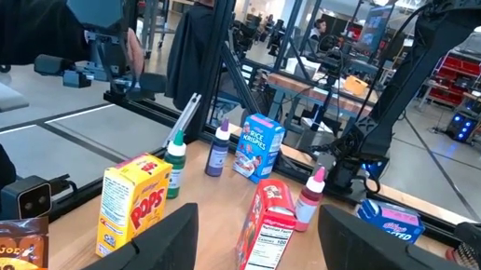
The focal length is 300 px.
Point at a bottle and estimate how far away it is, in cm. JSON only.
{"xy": [308, 201], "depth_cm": 49.7}
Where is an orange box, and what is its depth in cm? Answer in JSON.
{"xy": [136, 180], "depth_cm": 31.6}
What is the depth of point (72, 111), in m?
2.602
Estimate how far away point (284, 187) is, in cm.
37.8
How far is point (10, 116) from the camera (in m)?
2.249
